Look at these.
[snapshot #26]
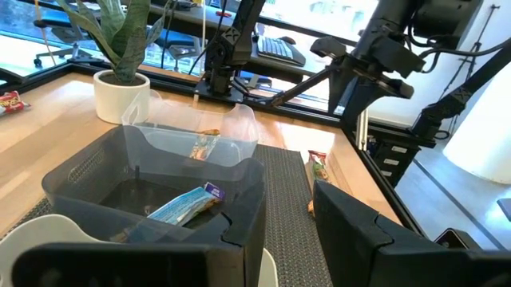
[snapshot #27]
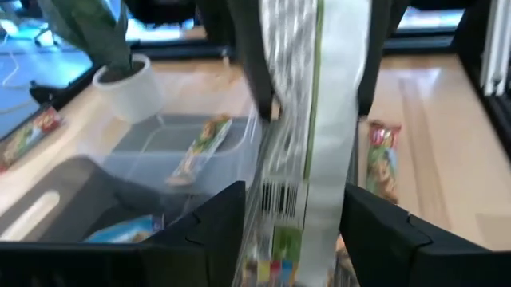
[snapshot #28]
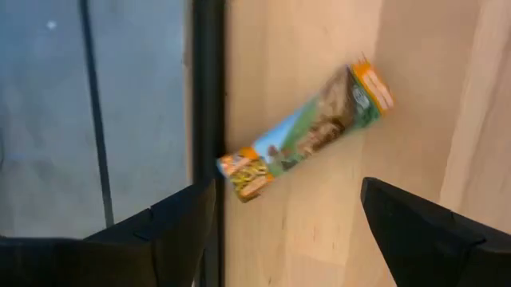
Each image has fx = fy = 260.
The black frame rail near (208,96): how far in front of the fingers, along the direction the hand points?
Around 3.6 inches
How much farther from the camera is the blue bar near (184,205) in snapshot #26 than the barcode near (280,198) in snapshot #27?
8.8 inches
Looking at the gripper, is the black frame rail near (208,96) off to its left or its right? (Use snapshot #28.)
Left
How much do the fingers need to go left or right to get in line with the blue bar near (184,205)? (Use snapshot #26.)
3.9 inches to the left
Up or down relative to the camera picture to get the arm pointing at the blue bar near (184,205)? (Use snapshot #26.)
Down
